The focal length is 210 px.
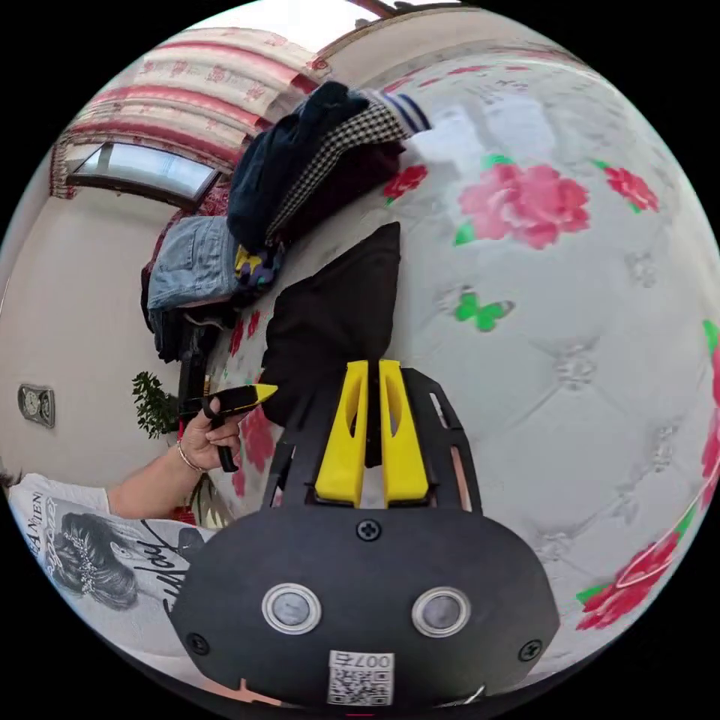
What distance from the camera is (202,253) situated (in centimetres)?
44.4

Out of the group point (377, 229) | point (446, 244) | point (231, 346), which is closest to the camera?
point (446, 244)

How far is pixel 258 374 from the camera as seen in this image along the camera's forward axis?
44.3 cm

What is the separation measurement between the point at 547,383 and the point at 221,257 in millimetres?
710

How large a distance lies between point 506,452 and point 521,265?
0.152 metres

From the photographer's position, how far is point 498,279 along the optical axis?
14.9 centimetres

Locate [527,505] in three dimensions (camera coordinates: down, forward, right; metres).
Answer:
(0.100, 0.106, 0.122)

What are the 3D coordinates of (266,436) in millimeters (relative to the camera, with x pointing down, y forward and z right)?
(128, 370, -183)

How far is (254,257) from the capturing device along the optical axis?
1.292 ft

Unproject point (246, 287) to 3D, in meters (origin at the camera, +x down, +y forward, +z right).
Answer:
(-0.203, 0.457, -0.288)

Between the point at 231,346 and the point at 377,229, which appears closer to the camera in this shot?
the point at 377,229

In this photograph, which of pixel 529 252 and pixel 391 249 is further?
pixel 391 249

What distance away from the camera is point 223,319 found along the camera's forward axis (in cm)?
66.9

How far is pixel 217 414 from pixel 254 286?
0.343 meters

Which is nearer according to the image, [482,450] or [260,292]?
[482,450]

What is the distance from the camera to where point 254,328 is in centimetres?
51.4

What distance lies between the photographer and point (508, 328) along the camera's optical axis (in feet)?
0.459

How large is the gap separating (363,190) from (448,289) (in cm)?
26.6

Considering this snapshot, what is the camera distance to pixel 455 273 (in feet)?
0.578

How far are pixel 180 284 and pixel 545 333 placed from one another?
2.513ft

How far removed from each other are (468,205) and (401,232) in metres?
0.088

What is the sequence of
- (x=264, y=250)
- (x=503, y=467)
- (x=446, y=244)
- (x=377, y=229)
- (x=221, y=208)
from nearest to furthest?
(x=503, y=467)
(x=446, y=244)
(x=377, y=229)
(x=264, y=250)
(x=221, y=208)

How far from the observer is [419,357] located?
0.189 metres
